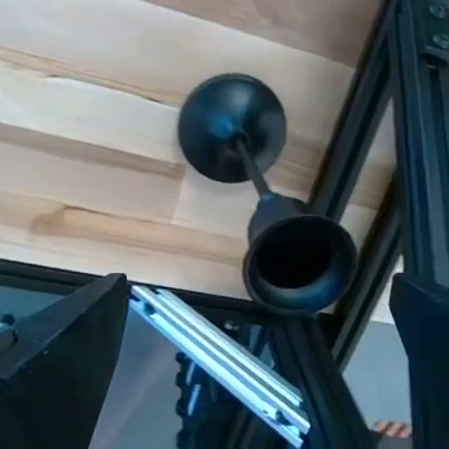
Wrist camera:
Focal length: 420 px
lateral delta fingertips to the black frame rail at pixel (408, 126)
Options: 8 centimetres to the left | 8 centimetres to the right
8 centimetres to the right
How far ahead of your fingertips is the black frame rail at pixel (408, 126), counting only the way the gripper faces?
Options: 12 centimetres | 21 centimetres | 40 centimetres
12 centimetres
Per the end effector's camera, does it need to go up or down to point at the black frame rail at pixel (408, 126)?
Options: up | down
up
